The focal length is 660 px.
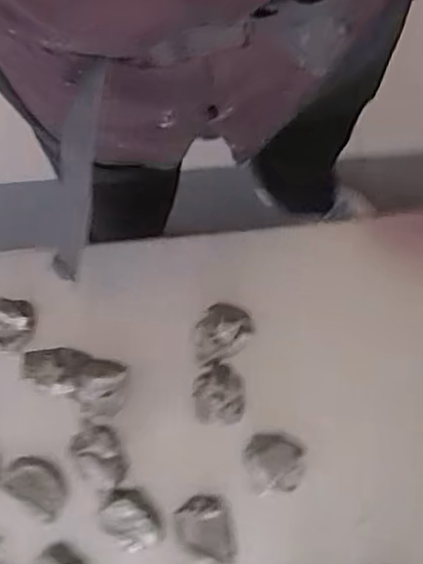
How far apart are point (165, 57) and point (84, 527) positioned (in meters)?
0.411

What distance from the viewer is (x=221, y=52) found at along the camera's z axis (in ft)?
1.268

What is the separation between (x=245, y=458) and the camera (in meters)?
0.573

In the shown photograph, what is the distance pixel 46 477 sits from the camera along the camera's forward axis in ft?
1.762

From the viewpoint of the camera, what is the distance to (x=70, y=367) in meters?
0.565

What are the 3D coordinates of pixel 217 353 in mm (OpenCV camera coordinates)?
(3, 63, 581)

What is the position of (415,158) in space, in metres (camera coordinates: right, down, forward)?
(0.379, -0.233, 1.303)

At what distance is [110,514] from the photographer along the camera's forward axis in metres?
0.543

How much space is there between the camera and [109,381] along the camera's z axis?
56.5cm

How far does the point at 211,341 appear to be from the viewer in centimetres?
58.3

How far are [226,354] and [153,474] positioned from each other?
0.419 feet

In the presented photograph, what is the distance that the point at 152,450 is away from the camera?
23.44 inches

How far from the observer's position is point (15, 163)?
1534 mm

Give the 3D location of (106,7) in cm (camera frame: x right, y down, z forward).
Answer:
(-4.8, -12.4, 29.4)
